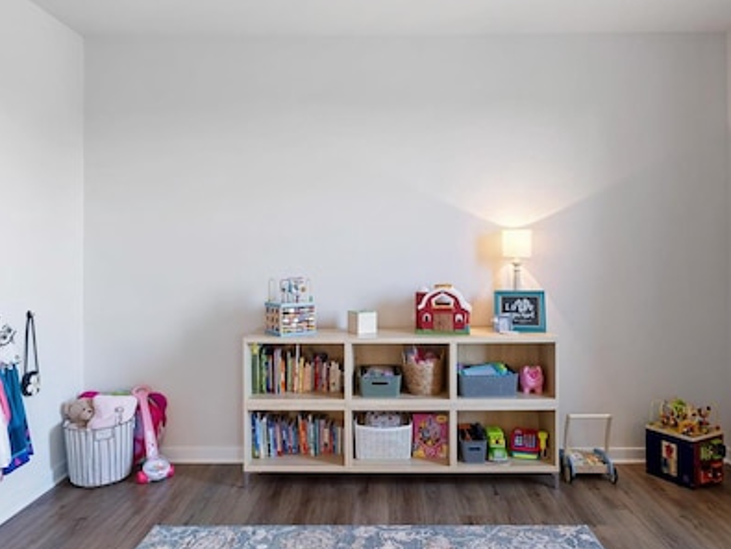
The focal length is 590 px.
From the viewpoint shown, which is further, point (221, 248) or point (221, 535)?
point (221, 248)

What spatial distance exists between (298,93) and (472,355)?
196 centimetres

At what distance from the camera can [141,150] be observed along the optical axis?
3.73 meters

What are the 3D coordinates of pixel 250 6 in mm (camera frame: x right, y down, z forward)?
(-624, -1468, 3237)

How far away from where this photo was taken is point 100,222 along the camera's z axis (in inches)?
148

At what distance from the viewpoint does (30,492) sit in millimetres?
3234

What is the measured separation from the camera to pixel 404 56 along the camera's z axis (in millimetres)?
3663

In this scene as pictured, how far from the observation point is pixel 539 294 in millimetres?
3461

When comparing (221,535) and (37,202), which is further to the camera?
(37,202)

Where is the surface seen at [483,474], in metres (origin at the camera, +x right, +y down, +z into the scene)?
(0.70, 1.17, 3.49)

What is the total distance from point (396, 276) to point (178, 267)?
137 cm

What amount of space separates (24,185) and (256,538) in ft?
7.15

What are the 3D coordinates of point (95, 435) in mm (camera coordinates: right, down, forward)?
(-1495, 891, 3347)

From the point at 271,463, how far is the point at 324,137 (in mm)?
1971

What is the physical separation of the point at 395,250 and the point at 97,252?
6.13ft

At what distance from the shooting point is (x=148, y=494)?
329 centimetres

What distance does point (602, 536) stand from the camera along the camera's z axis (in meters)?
2.72

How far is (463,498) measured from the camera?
3200 mm

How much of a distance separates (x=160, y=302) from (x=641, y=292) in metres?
3.01

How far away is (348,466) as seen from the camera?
3.35 meters

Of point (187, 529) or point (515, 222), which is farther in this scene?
point (515, 222)
